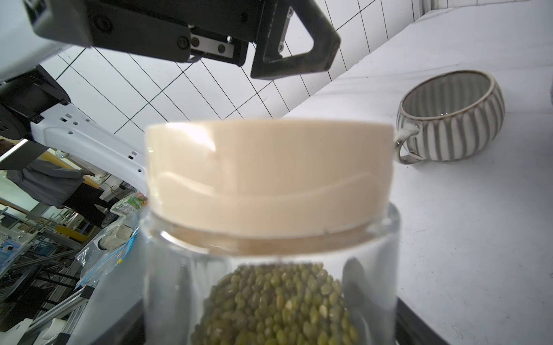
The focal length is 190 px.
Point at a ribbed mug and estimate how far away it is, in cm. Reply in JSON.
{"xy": [451, 116], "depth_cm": 21.2}
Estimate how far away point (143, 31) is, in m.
0.111
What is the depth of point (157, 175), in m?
0.089
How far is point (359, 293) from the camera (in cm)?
6.9
